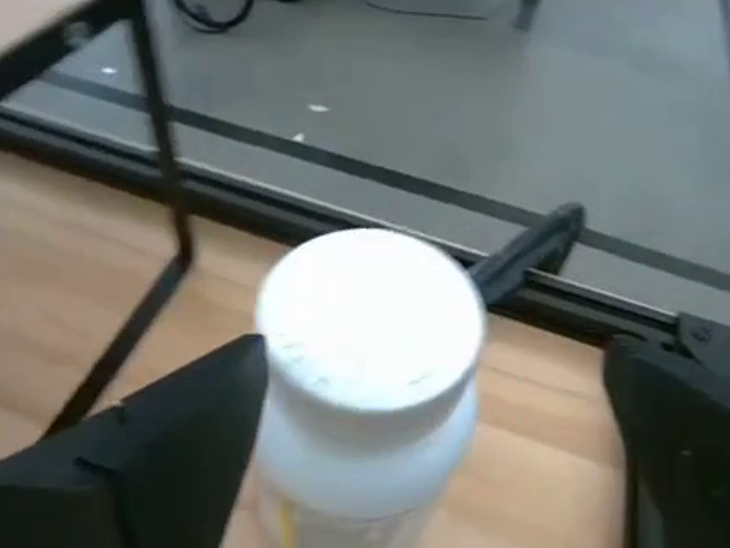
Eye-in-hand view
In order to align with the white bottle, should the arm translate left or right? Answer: Left.
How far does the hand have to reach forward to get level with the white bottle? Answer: 0.8 in.
